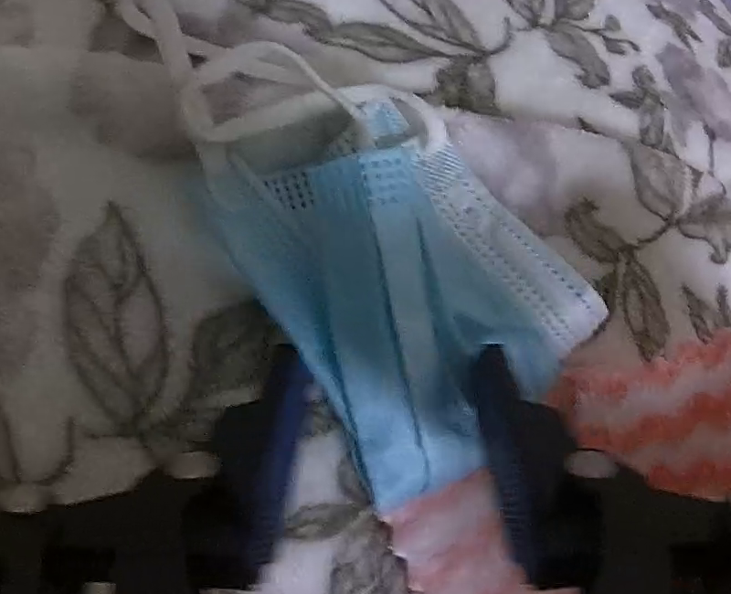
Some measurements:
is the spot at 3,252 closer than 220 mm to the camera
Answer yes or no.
yes
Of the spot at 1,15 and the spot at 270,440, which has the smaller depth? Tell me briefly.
The spot at 270,440 is in front.
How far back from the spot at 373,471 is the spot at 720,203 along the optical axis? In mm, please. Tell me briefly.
About 66 mm further away.
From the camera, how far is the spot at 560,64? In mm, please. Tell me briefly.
184 mm.
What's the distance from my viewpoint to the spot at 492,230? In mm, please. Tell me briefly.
132 mm.
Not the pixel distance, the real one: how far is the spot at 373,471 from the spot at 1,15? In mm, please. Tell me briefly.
Somewhere around 156 mm.
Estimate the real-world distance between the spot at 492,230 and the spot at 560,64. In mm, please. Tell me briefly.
approx 96 mm
